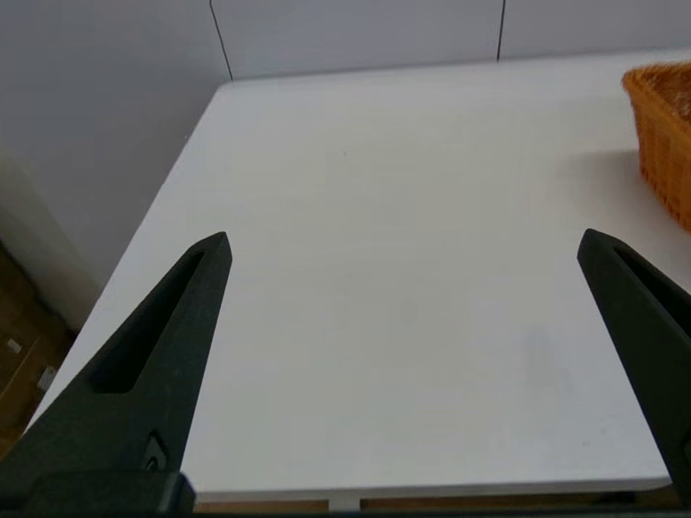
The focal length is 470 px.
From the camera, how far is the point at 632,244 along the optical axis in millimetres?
378

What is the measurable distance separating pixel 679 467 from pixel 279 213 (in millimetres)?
411

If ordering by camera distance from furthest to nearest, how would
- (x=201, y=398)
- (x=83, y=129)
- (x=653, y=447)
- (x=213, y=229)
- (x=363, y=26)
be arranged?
(x=83, y=129) > (x=363, y=26) > (x=213, y=229) > (x=201, y=398) > (x=653, y=447)

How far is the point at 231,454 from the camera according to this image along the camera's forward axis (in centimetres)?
28.8

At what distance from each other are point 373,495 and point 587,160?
0.40 m

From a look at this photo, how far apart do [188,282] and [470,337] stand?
264mm

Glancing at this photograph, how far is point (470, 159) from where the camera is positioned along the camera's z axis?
49.9cm

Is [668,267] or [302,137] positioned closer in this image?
[668,267]

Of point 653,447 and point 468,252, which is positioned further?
point 468,252

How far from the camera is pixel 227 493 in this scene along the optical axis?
274 mm

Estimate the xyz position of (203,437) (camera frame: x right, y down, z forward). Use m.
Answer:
(-0.090, 0.113, 0.300)

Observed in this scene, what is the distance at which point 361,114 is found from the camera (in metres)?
0.60

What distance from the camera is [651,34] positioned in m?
0.64

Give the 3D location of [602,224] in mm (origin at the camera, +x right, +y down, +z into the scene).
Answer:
(231, -31, 400)

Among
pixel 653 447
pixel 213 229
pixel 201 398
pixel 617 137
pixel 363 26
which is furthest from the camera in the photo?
pixel 363 26

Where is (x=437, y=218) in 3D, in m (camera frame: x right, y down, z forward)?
(0.087, -0.038, 0.431)

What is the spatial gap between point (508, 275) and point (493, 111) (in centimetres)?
29.0

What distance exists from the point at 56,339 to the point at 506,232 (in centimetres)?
122.8

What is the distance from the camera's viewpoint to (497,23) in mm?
644

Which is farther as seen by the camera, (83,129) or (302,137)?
(83,129)

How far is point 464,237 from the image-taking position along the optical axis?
16.08 inches

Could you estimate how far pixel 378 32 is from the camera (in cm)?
66.4

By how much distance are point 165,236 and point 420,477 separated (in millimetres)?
325
